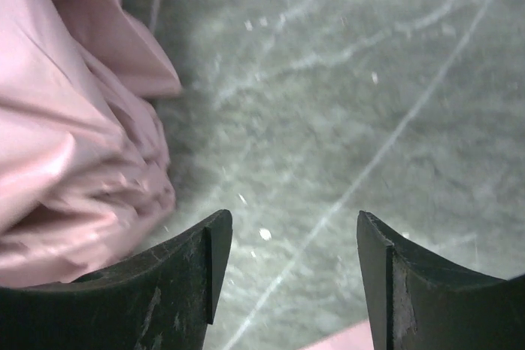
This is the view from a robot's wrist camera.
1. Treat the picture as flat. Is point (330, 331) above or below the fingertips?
In the picture, point (330, 331) is below the fingertips.
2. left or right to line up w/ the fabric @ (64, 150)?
Left, I think.
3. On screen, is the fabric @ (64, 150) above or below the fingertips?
In the image, the fabric @ (64, 150) is above the fingertips.
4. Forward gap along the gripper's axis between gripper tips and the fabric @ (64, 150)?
Roughly 0.027 metres ahead of the tips.
